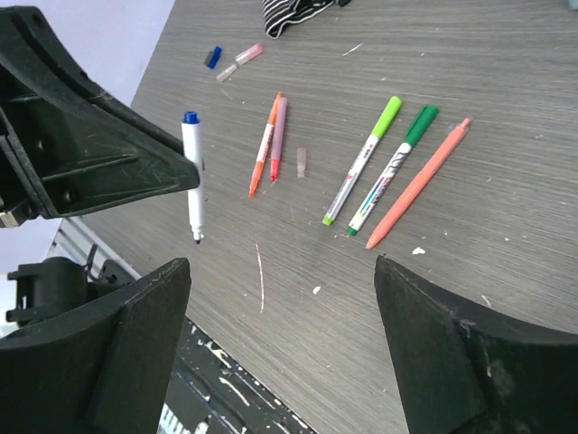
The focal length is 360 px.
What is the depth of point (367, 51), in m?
0.388
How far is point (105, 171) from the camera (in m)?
0.193
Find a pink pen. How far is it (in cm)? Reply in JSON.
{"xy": [280, 121], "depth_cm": 42.5}
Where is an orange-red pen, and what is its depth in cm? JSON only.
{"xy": [267, 135], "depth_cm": 43.3}
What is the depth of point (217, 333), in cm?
41.9
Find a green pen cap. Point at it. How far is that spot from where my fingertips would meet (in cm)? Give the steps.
Where the fingertips would meet: at (278, 263), depth ≈ 14.9 cm
Green pen cap: at (428, 112), depth ≈ 32.3 cm
Ahead = object depth − fingertip depth = 32.3 − 14.9 = 17.4 cm
Right of the fingertips ≈ 13.4 cm
Down from the fingertips ≈ -11.7 cm
Total distance = √(ahead² + right² + down²) = √(17.4² + 13.4² + (-11.7)²) = 24.9 cm
